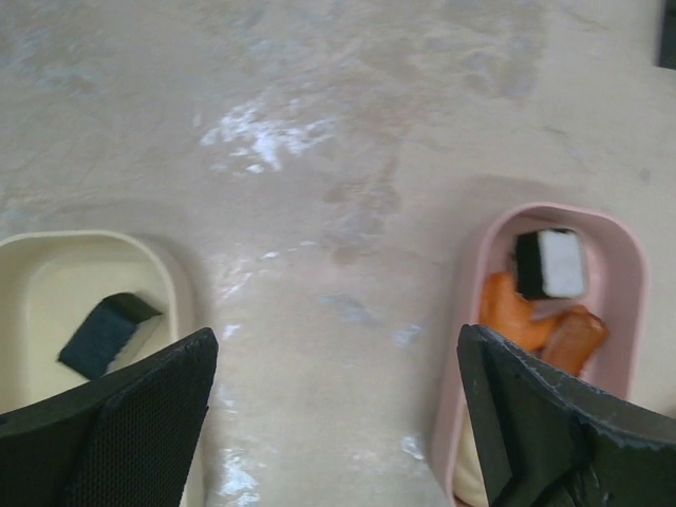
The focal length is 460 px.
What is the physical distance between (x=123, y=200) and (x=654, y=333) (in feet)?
1.141

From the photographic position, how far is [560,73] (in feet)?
0.944

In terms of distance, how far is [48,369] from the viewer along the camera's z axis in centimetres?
27.0

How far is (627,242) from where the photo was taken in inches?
9.74

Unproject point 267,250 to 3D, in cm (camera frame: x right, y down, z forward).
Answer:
(-4.2, -0.2, 27.7)

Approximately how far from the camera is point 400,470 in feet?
0.911

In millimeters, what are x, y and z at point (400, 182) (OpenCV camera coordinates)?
(39, -44, 282)

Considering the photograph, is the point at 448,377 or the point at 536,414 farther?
the point at 448,377

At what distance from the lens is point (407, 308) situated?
28.0cm

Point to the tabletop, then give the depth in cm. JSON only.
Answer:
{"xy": [337, 106], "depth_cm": 28.1}

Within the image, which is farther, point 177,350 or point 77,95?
point 77,95

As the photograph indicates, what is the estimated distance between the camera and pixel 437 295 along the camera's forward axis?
28.1 cm

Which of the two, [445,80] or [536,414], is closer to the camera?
[536,414]

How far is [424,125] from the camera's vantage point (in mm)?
283

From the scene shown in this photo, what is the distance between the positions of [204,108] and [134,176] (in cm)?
5.8

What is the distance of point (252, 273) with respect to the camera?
0.277 metres

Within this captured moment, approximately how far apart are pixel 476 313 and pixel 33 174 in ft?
0.868
